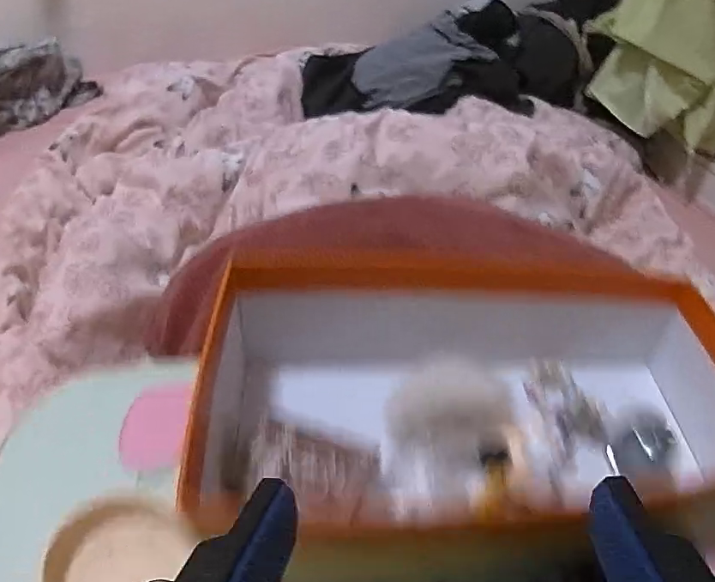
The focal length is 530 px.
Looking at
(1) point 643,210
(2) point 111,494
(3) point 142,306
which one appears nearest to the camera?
(2) point 111,494

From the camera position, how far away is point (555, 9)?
109.2 centimetres

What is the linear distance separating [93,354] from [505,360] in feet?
1.129

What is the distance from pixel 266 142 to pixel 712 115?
0.810 meters

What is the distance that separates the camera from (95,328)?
423 millimetres

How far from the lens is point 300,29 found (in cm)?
111.2

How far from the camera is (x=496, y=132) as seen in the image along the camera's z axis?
608 millimetres

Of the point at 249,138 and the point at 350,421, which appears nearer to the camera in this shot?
the point at 350,421

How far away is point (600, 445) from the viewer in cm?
22.8

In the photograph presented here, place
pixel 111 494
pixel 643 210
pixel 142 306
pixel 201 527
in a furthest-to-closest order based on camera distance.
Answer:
pixel 643 210 → pixel 142 306 → pixel 111 494 → pixel 201 527

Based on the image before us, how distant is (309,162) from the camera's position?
1.928 ft

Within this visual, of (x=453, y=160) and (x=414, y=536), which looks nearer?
(x=414, y=536)

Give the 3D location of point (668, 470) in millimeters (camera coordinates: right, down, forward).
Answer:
(148, 84, 214)

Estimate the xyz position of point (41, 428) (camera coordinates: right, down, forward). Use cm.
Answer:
(-16.3, 6.2, 23.0)

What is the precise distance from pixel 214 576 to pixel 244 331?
0.176 m

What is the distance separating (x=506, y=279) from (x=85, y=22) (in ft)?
3.978

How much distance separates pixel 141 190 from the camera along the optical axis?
0.563m

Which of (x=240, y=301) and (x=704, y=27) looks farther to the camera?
(x=704, y=27)

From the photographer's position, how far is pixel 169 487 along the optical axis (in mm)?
211

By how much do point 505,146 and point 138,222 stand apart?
1.358 ft

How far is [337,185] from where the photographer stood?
0.574m

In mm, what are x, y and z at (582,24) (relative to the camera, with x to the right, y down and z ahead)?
(486, -636, 1048)

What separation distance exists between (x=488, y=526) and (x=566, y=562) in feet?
0.167
